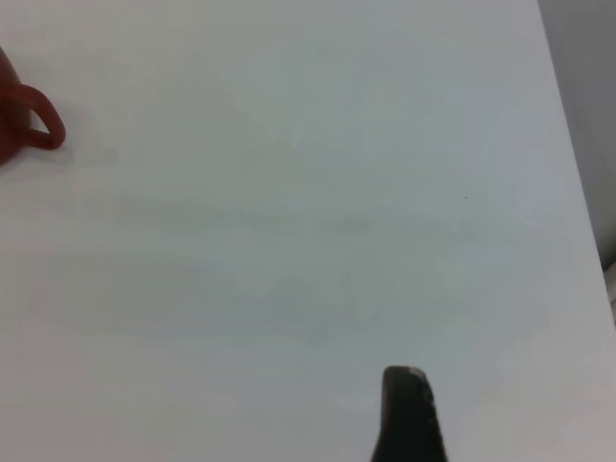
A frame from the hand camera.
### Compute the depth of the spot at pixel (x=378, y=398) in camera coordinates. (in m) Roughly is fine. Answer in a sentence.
From where the picture was taken, the spot at pixel (x=378, y=398) is about 0.48 m away.

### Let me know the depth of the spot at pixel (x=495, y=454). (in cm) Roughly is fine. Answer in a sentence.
The distance from the camera to the spot at pixel (x=495, y=454) is 47 cm.

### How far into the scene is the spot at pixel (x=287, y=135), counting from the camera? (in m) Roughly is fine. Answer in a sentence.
From the lens, the spot at pixel (x=287, y=135) is about 0.59 m away.

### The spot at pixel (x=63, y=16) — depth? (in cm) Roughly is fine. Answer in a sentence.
From the lens, the spot at pixel (x=63, y=16) is about 63 cm away.

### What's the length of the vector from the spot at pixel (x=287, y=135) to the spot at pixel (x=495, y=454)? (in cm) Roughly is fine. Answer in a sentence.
The straight-line distance between the spot at pixel (x=287, y=135) and the spot at pixel (x=495, y=454) is 31 cm.

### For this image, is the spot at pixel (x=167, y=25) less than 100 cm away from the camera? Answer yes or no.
Yes

